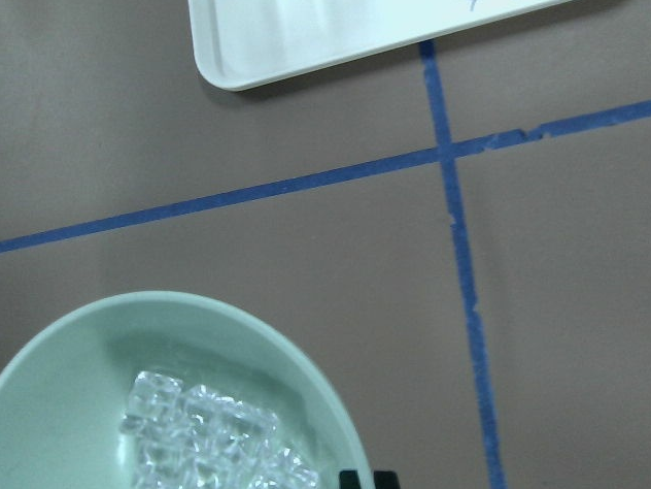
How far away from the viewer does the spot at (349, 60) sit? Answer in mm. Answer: Approximately 333 millimetres
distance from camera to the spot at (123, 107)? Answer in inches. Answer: Approximately 15.2 inches
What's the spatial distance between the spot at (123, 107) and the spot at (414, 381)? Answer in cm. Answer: Approximately 30.9 centimetres
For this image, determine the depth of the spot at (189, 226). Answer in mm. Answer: Approximately 366 millimetres
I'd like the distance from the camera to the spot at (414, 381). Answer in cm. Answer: Approximately 31.6 centimetres
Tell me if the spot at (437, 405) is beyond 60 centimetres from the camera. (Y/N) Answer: N
